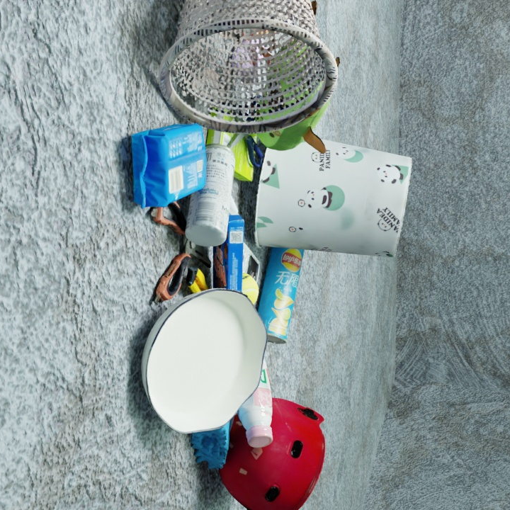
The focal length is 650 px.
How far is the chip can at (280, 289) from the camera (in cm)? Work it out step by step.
Opposite edges: (287, 248), (270, 341)
Physical size across the line of sight: about 18.8 cm
Apparent size = sqrt((287 - 270)^2 + (341 - 248)^2) = 95 px
Distance from the camera = focal length * physical size / apparent size = 650 * 18.8 / 95 = 128.6 cm
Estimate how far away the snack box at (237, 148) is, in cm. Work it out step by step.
Opposite edges: (208, 129), (252, 180)
Physical size across the line of sight: about 11.1 cm
Apparent size = sqrt((252 - 208)^2 + (180 - 129)^2) = 67 px
Distance from the camera = focal length * physical size / apparent size = 650 * 11.1 / 67 = 107.7 cm
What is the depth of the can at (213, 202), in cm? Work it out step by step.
Opposite edges: (221, 145), (203, 246)
Physical size across the line of sight: about 14.7 cm
Apparent size = sqrt((221 - 203)^2 + (246 - 145)^2) = 103 px
Distance from the camera = focal length * physical size / apparent size = 650 * 14.7 / 103 = 92.8 cm
